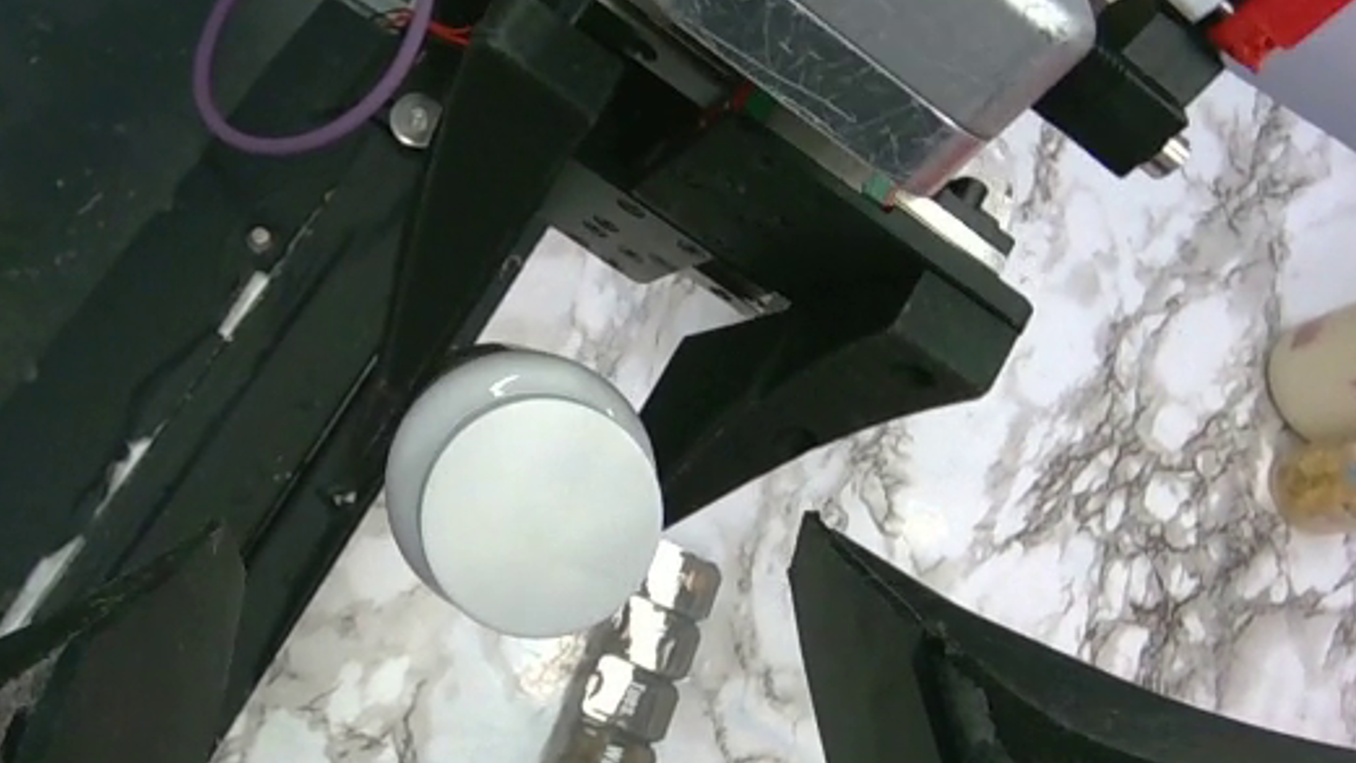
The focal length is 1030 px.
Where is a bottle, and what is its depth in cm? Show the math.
Position in the image: (1323, 365)
Edge pixels: (1323, 319), (1323, 441)
Size in pixels = 441 - 319 = 122 px
Physical size ≈ 6.7 cm
Depth = focal length · physical size / size in pixels = 1030 · 6.7 / 122 = 56.6 cm
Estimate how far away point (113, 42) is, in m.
0.498
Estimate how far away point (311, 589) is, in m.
0.454
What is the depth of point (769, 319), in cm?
20.6
